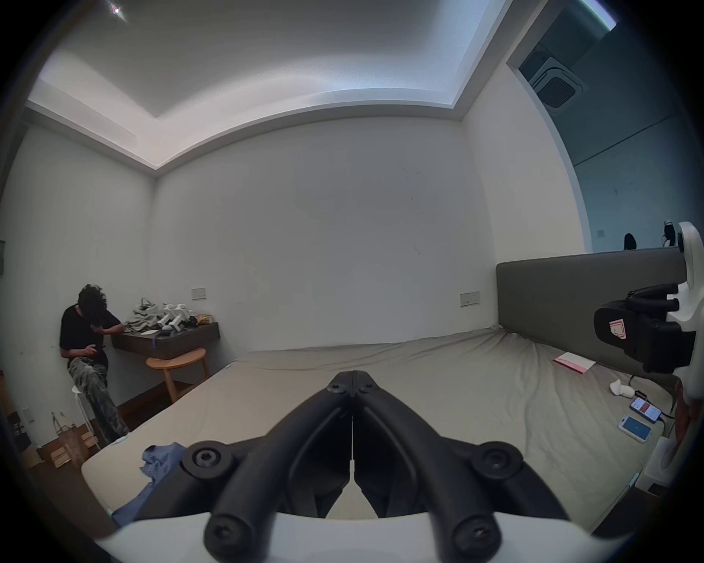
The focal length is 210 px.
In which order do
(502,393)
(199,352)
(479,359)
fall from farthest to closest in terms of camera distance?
(199,352) → (479,359) → (502,393)

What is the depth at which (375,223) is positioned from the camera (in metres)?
1.448

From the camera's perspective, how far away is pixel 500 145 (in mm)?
1047

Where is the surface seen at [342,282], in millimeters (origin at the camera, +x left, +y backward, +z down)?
(69, -1460, -2)

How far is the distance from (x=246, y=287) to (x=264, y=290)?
15.8 centimetres

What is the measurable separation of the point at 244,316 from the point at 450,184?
1.948 metres

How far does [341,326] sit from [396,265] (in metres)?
0.580

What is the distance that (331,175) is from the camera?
4.761ft

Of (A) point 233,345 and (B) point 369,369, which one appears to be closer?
(B) point 369,369

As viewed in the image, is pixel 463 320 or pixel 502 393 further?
pixel 463 320

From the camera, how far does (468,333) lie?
138.6 cm

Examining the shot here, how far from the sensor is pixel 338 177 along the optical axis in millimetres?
1450

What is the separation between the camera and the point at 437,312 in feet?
4.736

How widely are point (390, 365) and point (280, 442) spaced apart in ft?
3.726

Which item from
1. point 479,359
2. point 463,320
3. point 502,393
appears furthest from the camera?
point 463,320

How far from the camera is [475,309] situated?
1432 millimetres

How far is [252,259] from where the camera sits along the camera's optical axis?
4.841 feet

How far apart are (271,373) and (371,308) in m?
0.793

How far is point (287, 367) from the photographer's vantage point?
114.8 cm

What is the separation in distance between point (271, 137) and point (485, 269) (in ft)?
6.977

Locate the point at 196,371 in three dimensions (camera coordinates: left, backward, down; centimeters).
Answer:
(112.2, -113.9, 64.7)

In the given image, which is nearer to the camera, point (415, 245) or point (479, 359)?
point (479, 359)

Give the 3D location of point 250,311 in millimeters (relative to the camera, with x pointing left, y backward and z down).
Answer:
(785, -1485, 222)
